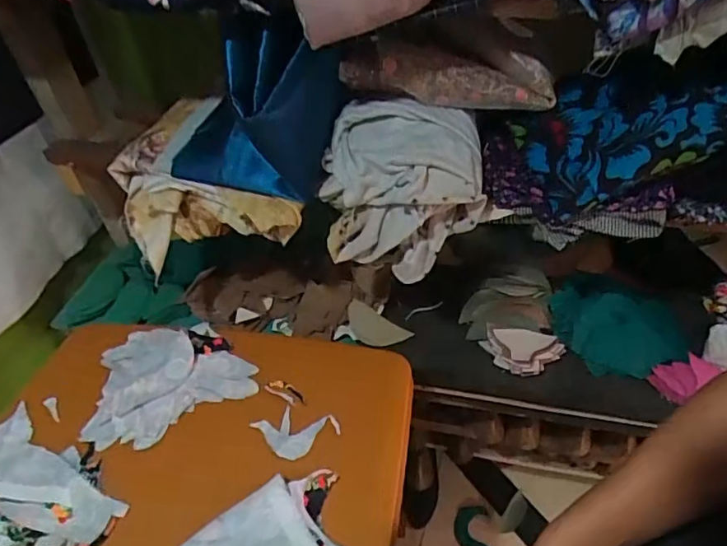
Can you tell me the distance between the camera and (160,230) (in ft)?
2.382

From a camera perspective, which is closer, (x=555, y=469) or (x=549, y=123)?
(x=549, y=123)

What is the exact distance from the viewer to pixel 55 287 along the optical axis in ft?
3.394

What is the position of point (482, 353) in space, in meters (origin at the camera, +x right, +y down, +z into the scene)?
(0.175, 0.118, 0.795)

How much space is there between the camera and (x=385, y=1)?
52.2cm

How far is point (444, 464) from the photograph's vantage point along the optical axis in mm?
1293

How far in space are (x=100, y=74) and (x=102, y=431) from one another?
68.7 centimetres

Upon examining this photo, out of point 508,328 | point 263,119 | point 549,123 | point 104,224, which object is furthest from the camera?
point 104,224

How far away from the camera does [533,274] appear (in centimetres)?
84.0

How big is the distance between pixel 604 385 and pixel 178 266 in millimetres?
715

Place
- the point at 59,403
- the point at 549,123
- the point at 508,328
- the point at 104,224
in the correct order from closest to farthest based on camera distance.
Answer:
the point at 549,123 < the point at 59,403 < the point at 508,328 < the point at 104,224

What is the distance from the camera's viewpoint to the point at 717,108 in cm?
52.4

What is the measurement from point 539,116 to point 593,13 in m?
0.142

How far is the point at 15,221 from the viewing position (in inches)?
37.08

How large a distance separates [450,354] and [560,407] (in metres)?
0.168

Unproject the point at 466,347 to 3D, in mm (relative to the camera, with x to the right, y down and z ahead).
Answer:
(154, 110, 807)

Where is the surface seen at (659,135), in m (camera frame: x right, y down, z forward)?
(0.304, -0.141, 0.540)

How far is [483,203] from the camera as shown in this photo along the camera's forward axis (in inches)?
24.37

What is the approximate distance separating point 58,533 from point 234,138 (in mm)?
461

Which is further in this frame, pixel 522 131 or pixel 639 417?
pixel 639 417

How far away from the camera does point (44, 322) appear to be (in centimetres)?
99.8

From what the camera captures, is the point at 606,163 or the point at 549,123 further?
the point at 549,123

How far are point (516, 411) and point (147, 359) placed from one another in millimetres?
505
